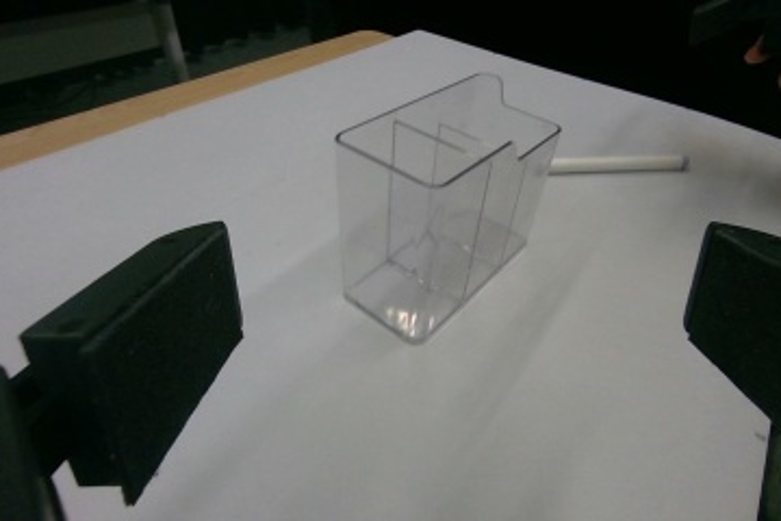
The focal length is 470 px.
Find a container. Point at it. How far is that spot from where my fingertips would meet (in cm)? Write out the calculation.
Where the fingertips would meet: at (470, 287), depth ≈ 11.2 cm
Container: at (445, 161), depth ≈ 25.1 cm
Ahead = object depth - fingertip depth = 25.1 - 11.2 = 13.9 cm
Right of the fingertips ≈ 0.0 cm
Down from the fingertips ≈ -5.9 cm
Total distance = √(ahead² + right² + down²) = √(13.9² + 0.0² + (-5.9)²) = 15.1 cm
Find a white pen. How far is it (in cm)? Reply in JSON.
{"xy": [595, 163], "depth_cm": 40.4}
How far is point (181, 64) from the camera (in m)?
1.743
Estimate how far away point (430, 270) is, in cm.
22.3
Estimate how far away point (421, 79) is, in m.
0.544
